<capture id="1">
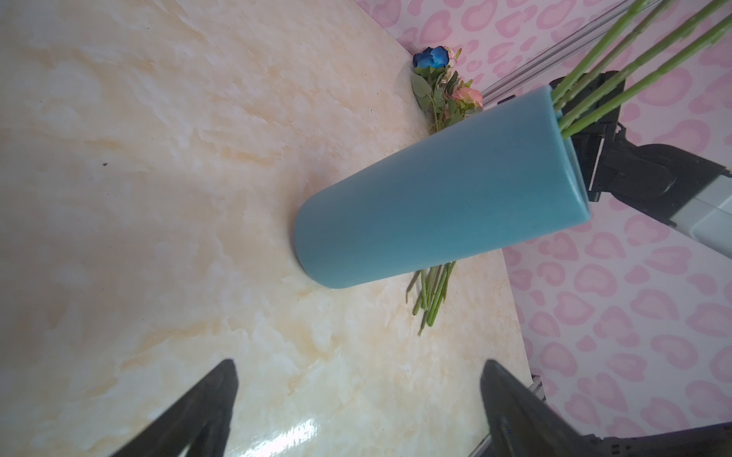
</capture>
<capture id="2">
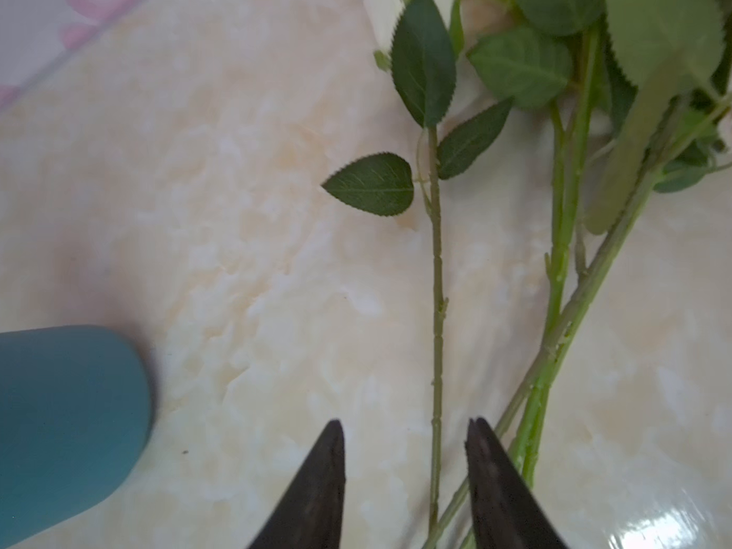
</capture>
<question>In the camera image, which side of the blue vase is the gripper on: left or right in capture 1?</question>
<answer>Left.</answer>
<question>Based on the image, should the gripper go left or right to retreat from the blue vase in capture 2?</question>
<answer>Right.</answer>
